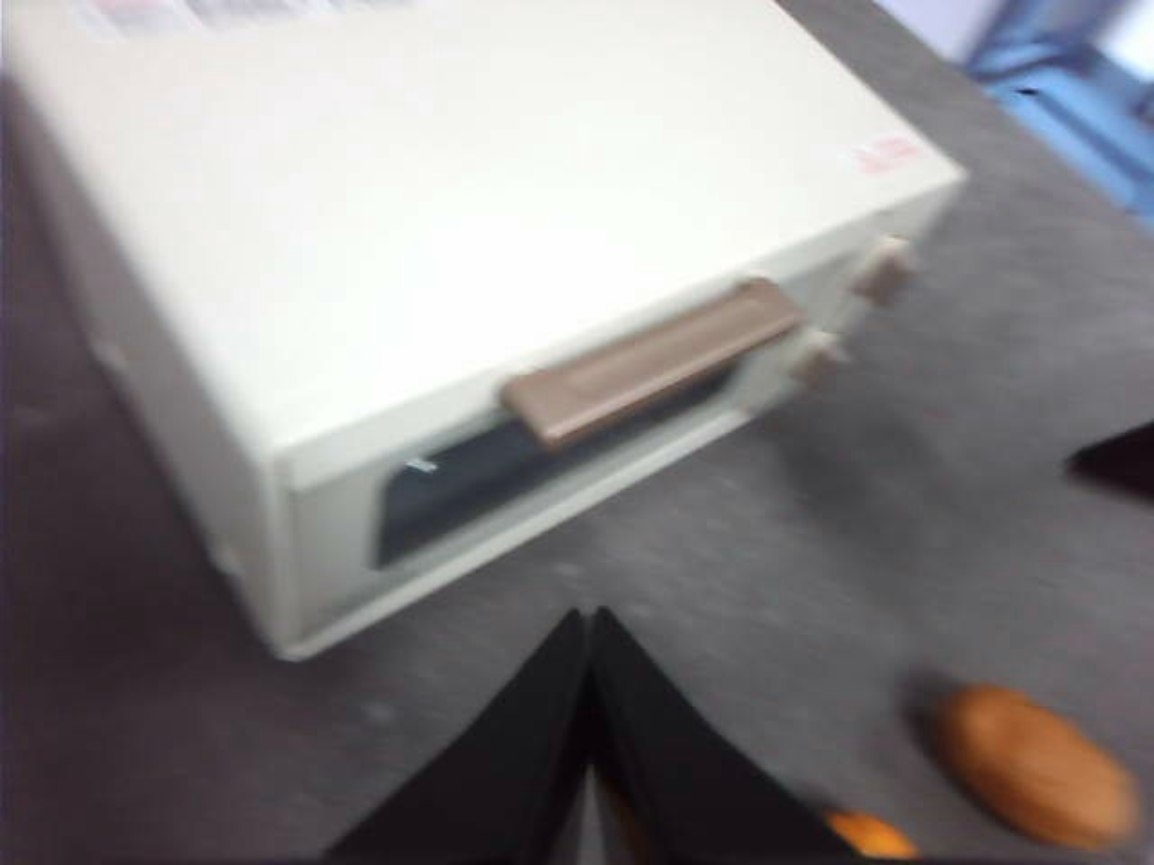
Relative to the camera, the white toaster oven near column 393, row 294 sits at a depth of 26.5 cm.
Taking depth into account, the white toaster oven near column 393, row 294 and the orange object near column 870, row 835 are 31.5 cm apart.
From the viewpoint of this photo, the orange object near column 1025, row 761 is 40.6 cm away.
